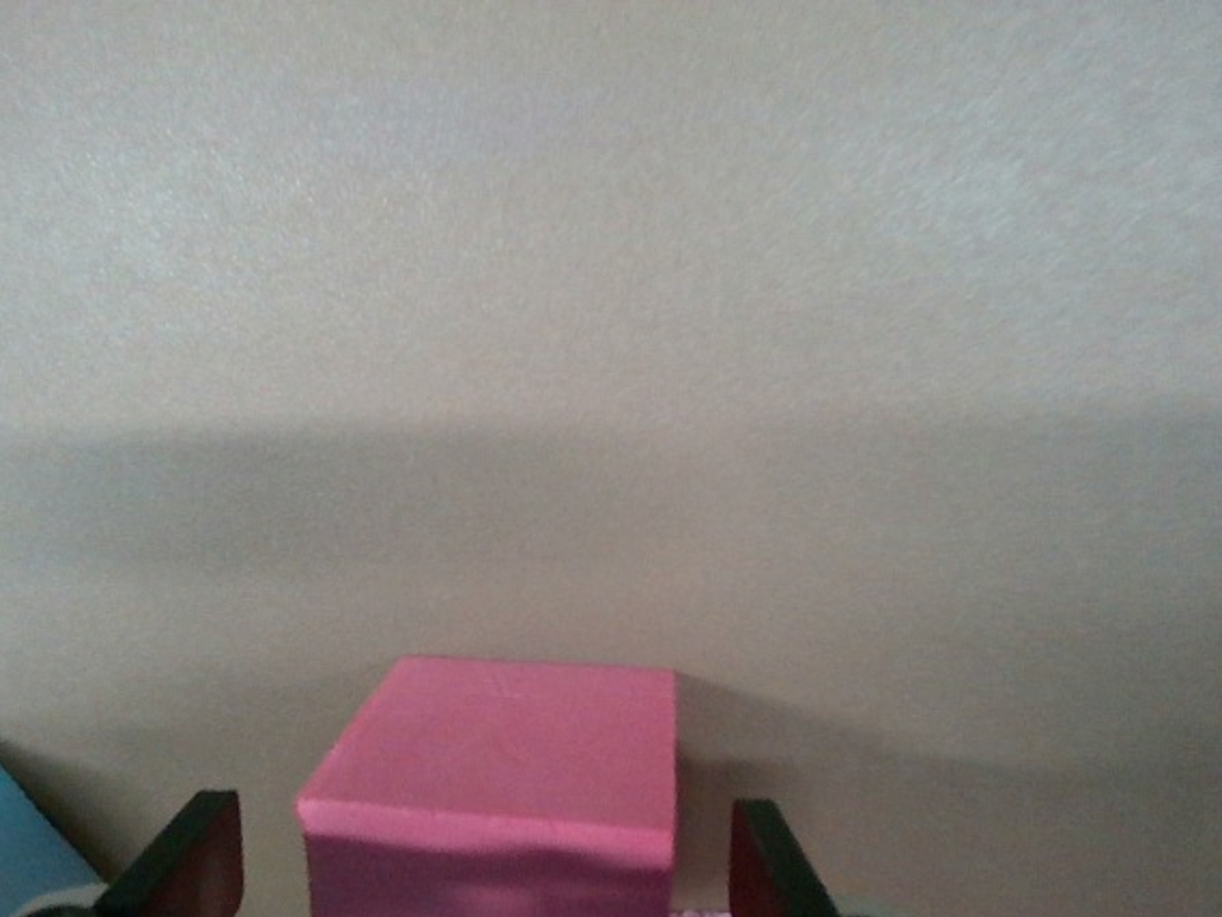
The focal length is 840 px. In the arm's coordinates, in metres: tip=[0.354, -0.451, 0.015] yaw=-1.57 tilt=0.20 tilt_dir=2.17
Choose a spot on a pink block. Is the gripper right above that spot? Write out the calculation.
Pink block: pixel (487, 819)
Spot straight below the gripper: (488, 841)
Offset right in the image ≈ 0.008 m
Offset up in the image ≈ 0.026 m
Image right, in the arm's axes = (cos(yaw), sin(yaw)) = (cos(-1.57), sin(-1.57)) = (0.001, -1.000)
Image up, in the arm's axes = (-sin(yaw), cos(yaw)) = (1.000, 0.001)
Move = offset right * image right + offset up * image up = 0.008 * (0.001, -1.000) + 0.026 * (1.000, 0.001) = (0.026, -0.008) m
Target = tip + move = (0.354, -0.451) + (0.026, -0.008) = (0.380, -0.459) m
Length of the move = sqrt(0.026^2 + (-0.008)^2) = 0.027 m
Lined up (within 0.02 m)? 0.027 >= 0.02, so no
